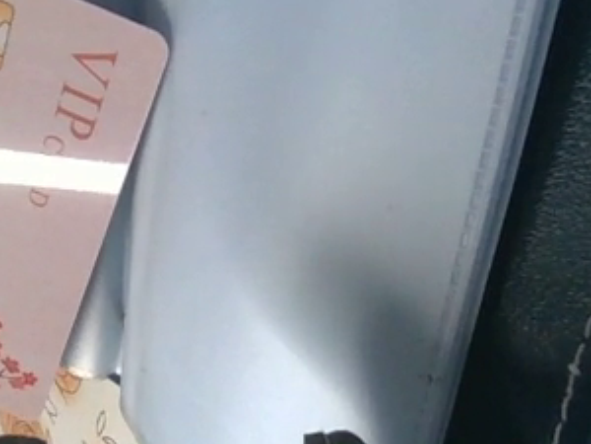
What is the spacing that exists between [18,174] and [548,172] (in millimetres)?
82

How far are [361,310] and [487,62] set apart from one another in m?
0.033

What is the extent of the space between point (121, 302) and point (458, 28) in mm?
85

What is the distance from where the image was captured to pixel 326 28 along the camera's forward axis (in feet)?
0.309

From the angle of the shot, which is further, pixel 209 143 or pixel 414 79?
pixel 209 143

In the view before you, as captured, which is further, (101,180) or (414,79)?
(101,180)

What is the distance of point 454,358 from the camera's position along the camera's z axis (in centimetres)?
9.3

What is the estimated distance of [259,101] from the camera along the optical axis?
4.13 inches

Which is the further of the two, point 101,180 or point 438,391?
point 101,180

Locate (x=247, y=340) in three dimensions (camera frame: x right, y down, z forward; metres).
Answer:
(-0.007, 0.016, 0.116)

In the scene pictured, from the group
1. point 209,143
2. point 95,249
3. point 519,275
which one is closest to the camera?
point 519,275

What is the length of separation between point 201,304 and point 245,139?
27mm

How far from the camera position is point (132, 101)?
0.121 m

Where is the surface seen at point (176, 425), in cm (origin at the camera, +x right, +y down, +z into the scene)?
(-1.9, 3.1, 13.2)

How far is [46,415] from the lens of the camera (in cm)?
19.8

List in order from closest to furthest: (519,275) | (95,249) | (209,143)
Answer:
(519,275) → (209,143) → (95,249)

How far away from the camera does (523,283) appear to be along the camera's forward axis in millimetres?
87

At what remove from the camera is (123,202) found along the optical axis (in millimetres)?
134

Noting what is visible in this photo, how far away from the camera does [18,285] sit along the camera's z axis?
0.141m

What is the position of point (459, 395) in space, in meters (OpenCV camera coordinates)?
(0.017, 0.018, 0.095)

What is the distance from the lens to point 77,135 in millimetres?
125

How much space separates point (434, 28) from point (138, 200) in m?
0.062

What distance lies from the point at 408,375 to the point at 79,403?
4.26 inches
